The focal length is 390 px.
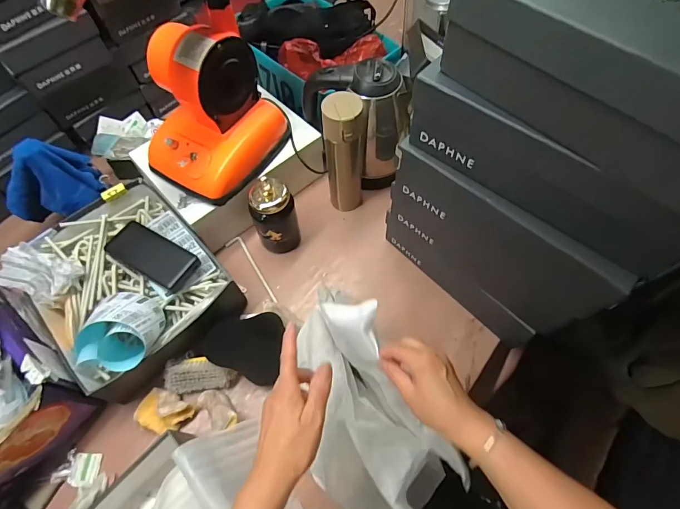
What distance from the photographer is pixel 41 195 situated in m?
0.696

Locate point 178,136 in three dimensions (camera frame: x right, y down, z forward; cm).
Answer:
(-27.0, -19.7, 64.6)

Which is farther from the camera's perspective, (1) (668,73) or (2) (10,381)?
(2) (10,381)

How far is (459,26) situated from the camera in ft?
1.152

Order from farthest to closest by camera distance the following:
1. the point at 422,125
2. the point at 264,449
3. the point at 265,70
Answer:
the point at 265,70 > the point at 422,125 > the point at 264,449

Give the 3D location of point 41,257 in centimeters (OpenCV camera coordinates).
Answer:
(-47.2, 0.5, 60.9)

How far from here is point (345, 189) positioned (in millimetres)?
728

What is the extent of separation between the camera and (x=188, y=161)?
64.0cm

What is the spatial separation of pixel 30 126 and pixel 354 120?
653 millimetres

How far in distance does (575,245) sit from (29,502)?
793 millimetres

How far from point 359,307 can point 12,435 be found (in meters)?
0.477

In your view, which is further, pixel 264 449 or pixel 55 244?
pixel 55 244

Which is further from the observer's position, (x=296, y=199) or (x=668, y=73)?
(x=296, y=199)

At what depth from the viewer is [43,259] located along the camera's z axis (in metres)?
0.610

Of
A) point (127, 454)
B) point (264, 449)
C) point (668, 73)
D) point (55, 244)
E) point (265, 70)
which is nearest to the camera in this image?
point (668, 73)

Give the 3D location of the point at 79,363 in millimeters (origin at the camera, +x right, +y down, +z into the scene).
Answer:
(-384, 162, 569)

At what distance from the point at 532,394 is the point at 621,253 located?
70.2 centimetres

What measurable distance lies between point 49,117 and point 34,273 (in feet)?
1.139

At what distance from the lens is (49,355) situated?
570 mm

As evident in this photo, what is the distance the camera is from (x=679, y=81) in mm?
249

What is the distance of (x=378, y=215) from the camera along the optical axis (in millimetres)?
758

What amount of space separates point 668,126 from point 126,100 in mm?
945

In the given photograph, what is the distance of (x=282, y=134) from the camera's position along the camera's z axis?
719mm
